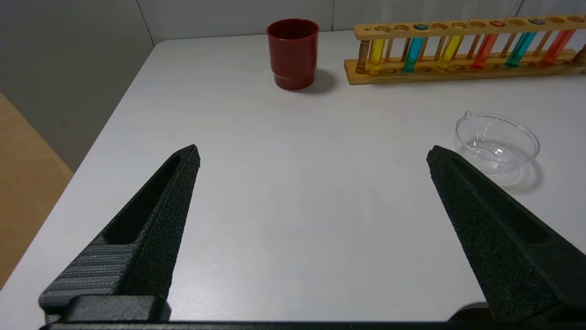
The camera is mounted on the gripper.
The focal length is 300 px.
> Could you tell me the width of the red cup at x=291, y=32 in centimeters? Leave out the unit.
7.2
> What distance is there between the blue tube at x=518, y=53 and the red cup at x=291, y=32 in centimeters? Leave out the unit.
37.6
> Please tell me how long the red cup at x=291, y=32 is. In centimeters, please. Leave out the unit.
11.5
